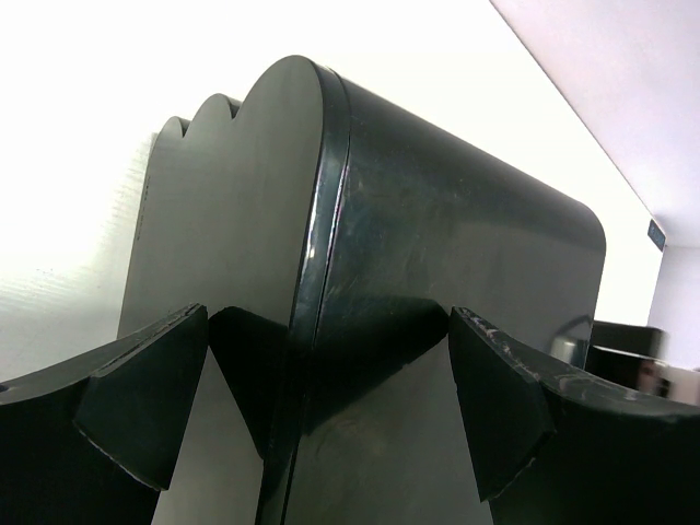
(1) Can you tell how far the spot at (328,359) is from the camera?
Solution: I'd say 11.2 centimeters.
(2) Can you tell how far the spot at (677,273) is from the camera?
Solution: I'd say 88.2 centimeters.
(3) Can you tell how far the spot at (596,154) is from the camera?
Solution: I'd say 60.1 centimeters.
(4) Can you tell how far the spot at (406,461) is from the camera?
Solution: I'd say 13.7 centimeters.
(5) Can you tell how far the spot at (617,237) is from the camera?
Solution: I'd say 68.0 centimeters.
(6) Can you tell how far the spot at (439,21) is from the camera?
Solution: I'd say 38.3 centimeters.
